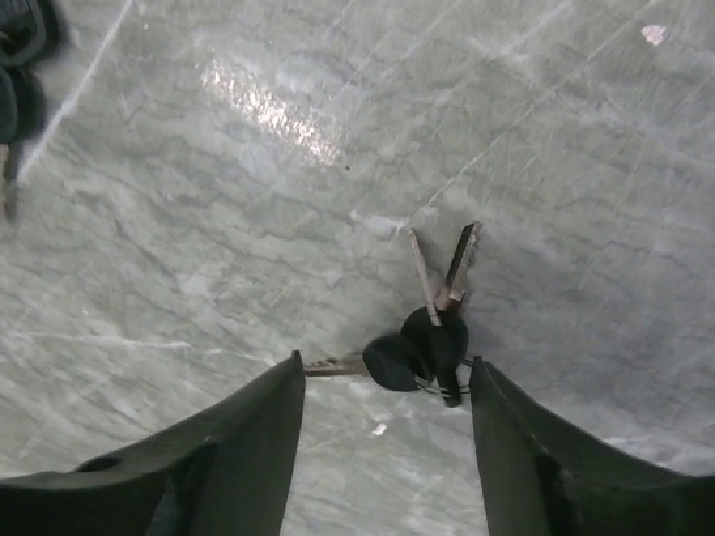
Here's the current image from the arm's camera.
aim check on the black key at pixel x=25, y=22, tolerance 5 cm no
How far should the end effector advance along its axis to be level with the black key at pixel x=25, y=22, in cm? Leave out the unit. 7.6
